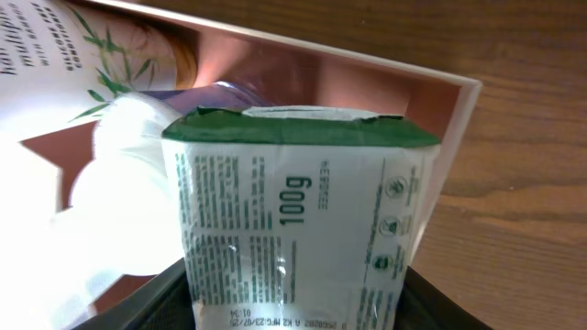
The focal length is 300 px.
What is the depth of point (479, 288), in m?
0.208
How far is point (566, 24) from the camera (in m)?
0.155
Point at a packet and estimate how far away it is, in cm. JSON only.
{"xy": [298, 179], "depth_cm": 5.6}
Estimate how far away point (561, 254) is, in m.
0.190
